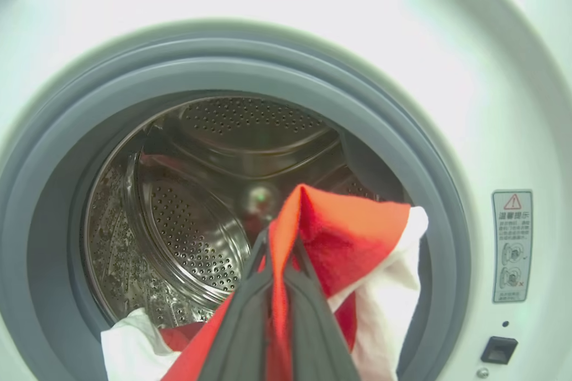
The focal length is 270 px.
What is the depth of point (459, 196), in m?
0.148
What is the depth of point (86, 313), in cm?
24.0
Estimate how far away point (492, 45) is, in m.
0.125
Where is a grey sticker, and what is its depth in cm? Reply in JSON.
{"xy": [511, 245], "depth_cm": 15.5}
